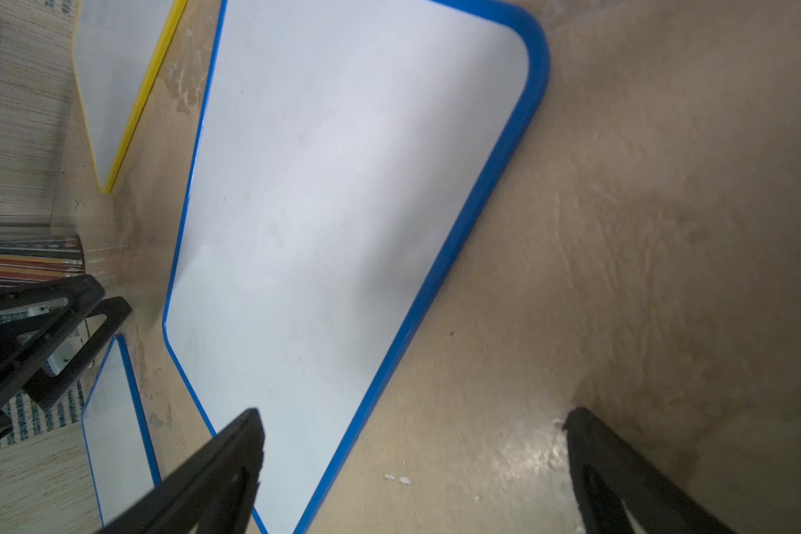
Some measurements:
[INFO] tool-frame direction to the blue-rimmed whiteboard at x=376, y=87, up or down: Up.
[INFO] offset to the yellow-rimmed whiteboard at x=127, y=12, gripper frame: Left: 28.0 cm, up: 14.9 cm, forward: 29.8 cm.
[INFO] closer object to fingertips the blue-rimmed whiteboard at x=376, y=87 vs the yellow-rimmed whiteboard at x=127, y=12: The blue-rimmed whiteboard.
